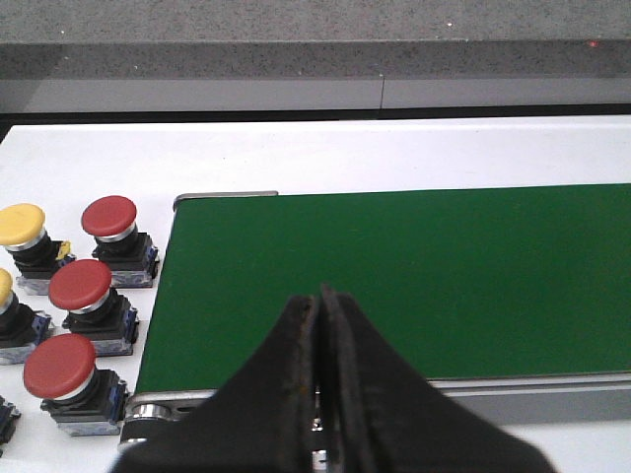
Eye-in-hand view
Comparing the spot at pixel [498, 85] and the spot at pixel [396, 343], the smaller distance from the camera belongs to the spot at pixel [396, 343].
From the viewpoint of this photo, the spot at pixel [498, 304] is 29.9cm away.
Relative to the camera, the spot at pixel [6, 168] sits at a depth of 49.3cm.
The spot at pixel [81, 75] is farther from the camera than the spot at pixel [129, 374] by 16.0cm.
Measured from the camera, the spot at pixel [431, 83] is 51.7cm away.
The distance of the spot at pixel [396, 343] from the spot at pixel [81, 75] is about 42.6cm.
